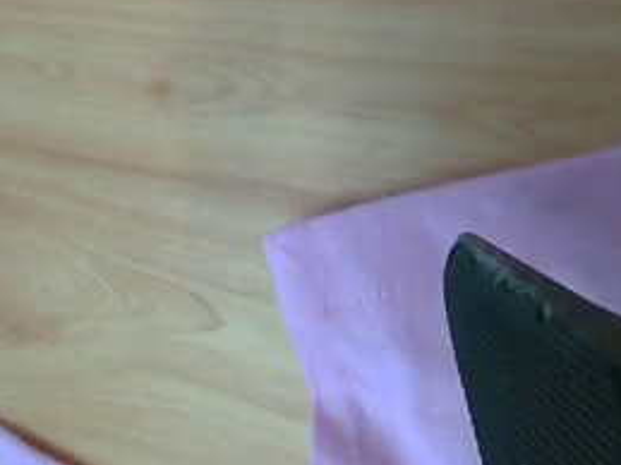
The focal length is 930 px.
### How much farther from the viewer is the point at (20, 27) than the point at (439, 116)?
About 61 millimetres

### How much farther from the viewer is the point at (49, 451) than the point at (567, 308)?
About 145 millimetres

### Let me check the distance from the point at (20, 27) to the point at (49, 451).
About 117 millimetres

